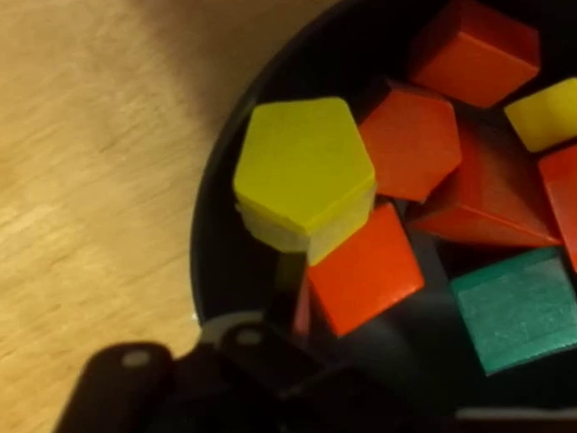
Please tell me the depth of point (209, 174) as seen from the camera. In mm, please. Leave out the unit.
161

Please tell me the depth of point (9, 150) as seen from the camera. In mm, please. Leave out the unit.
228

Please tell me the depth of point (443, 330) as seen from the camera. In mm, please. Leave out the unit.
244

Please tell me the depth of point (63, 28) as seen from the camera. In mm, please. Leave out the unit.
213

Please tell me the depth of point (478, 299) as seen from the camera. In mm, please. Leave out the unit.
215

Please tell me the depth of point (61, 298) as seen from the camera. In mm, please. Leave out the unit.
250

